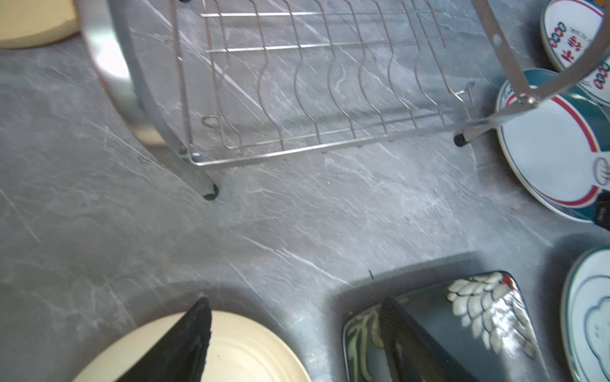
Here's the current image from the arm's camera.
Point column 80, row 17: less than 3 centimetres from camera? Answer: no
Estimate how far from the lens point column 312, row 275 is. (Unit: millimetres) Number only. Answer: 210
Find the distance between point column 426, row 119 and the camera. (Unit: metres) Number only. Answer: 0.275
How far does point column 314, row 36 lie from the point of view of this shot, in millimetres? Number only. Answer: 276
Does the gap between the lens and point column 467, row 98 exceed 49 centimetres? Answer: no
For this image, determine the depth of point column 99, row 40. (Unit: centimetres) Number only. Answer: 7.8
